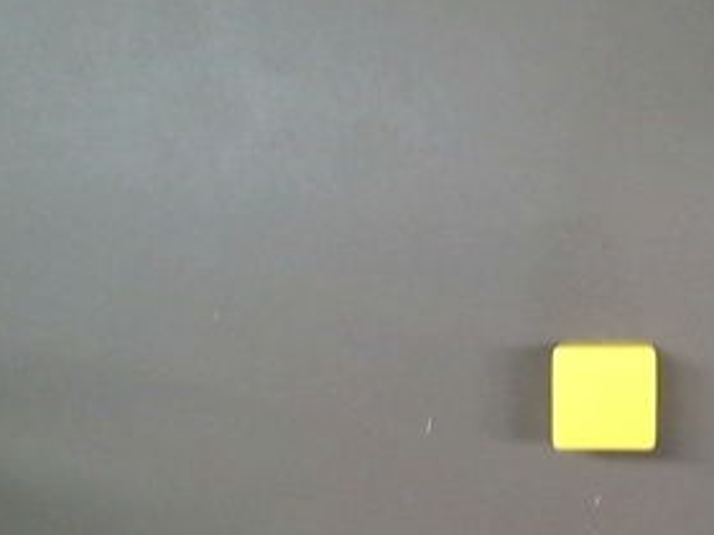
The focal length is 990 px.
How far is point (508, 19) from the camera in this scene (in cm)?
52.0

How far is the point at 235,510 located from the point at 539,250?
22.0cm

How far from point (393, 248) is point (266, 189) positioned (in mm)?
76

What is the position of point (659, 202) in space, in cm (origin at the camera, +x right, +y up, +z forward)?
(15.5, 3.4, 49.8)

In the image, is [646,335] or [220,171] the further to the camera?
[220,171]

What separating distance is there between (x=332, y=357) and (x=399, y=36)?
173mm

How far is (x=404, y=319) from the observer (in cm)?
53.1

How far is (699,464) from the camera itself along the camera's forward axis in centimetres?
48.9

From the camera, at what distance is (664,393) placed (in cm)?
49.4

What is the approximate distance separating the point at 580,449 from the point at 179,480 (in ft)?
0.732

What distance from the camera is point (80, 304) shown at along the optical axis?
579 mm

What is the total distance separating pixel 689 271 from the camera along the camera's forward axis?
0.493m

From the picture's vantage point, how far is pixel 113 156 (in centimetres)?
57.5

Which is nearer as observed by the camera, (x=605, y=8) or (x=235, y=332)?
(x=605, y=8)

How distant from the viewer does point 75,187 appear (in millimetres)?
581

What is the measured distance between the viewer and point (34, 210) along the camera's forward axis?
1.925ft

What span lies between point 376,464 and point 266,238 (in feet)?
0.445

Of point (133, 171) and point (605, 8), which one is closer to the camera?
point (605, 8)

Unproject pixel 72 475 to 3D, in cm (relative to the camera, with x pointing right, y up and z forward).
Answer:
(-15.8, -11.8, 57.9)

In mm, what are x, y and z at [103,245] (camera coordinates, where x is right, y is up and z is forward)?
(-136, 10, 576)

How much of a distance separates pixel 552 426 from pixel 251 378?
16.6cm
